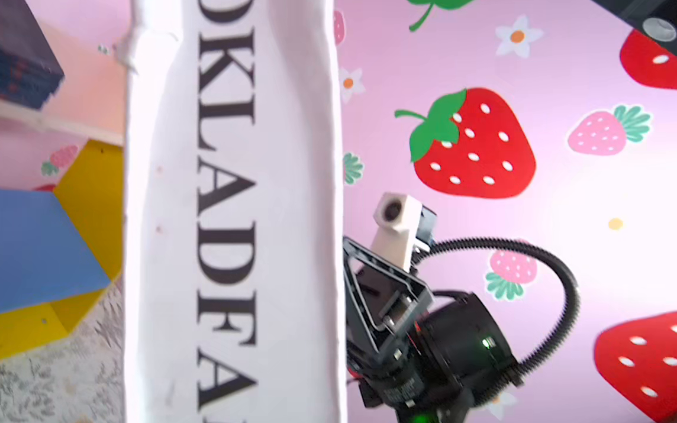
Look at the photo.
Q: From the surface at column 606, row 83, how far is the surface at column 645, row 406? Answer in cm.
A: 43.7 centimeters
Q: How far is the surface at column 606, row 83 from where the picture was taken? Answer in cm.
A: 70.6 centimeters
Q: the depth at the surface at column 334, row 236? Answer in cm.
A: 6.7 centimeters
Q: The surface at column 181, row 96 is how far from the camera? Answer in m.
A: 0.063 meters
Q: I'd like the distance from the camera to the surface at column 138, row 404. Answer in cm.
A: 6.1 centimeters
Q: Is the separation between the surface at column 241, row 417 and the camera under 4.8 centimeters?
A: no
